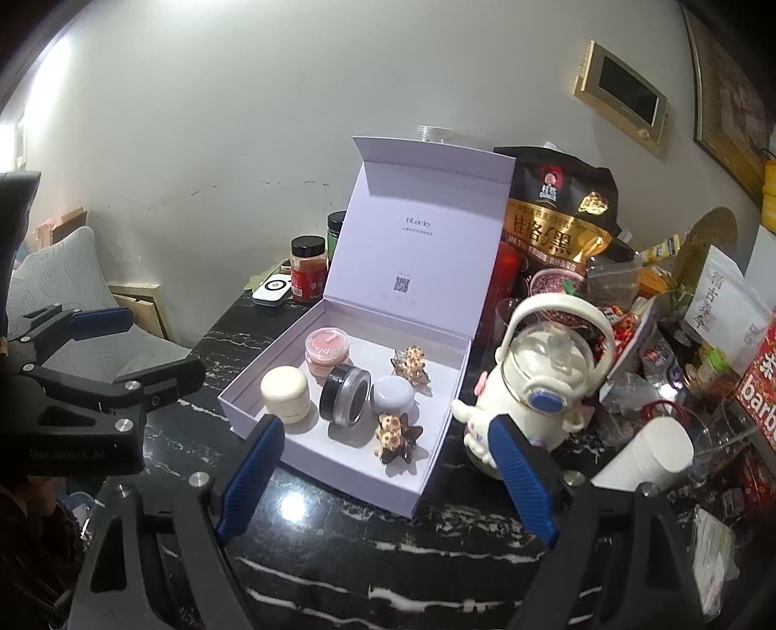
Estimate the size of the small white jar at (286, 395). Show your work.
Actual size: about 6.5 cm
Edges: (278, 366), (295, 422)
Size in the image = sqrt((295 - 278)^2 + (422 - 366)^2) = 59 px
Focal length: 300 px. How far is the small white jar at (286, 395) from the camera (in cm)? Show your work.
Distance = focal length * actual size / size in the image = 300 * 6.5 / 59 = 33.1 cm
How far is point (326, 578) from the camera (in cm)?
19.2
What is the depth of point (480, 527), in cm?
23.7
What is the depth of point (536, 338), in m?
0.220
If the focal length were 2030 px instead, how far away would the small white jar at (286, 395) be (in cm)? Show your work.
Distance = focal length * actual size / size in the image = 2030 * 6.5 / 59 = 223.6 cm
